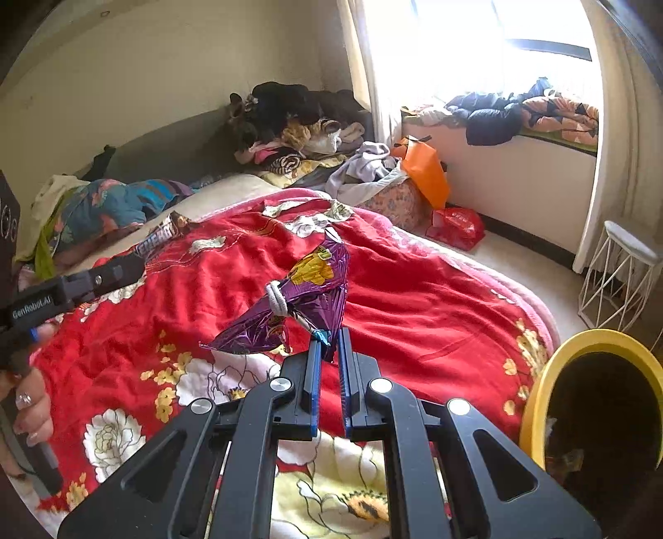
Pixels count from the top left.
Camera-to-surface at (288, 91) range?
approx. 1.42 metres

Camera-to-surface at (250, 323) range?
approx. 0.11 metres

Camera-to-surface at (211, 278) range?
approx. 0.39 metres

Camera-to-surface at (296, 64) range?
approx. 1.96 metres

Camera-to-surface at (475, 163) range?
approx. 1.26 metres

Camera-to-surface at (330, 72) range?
approx. 1.99 metres

